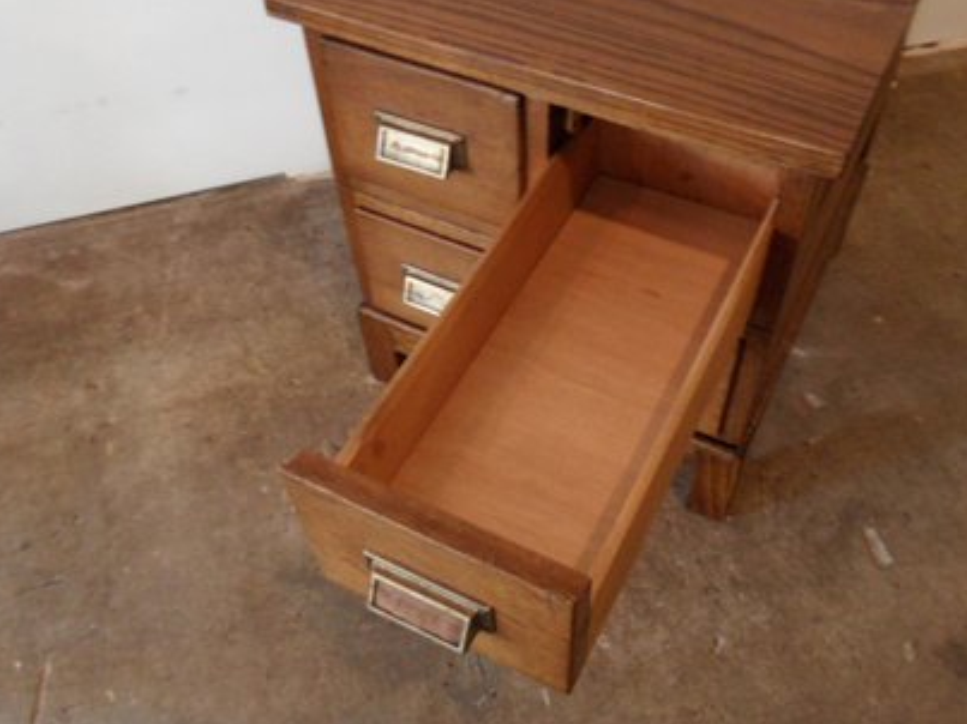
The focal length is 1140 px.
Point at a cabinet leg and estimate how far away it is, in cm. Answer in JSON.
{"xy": [713, 478], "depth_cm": 94.5}
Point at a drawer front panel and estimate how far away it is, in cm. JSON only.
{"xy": [423, 135], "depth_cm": 78.8}
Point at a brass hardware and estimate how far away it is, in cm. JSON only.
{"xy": [425, 605], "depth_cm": 63.0}
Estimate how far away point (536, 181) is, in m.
0.763
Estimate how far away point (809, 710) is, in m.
0.896
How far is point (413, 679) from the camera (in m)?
0.923
